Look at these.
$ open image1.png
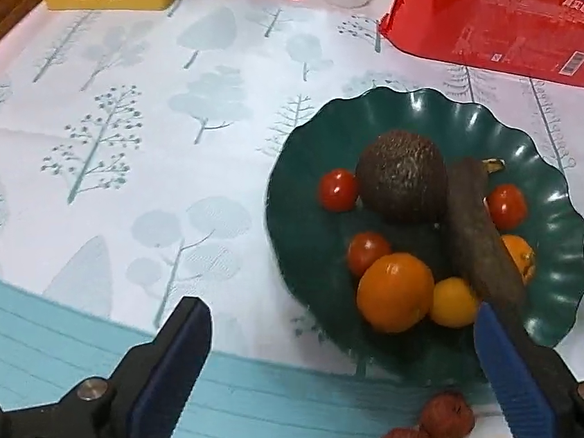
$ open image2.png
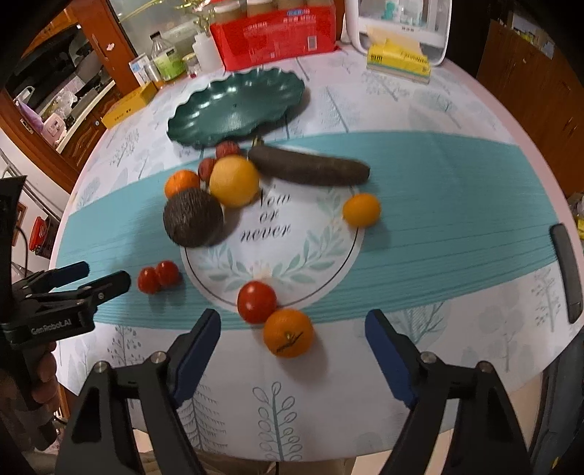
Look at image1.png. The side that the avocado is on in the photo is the right.
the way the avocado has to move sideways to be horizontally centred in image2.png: right.
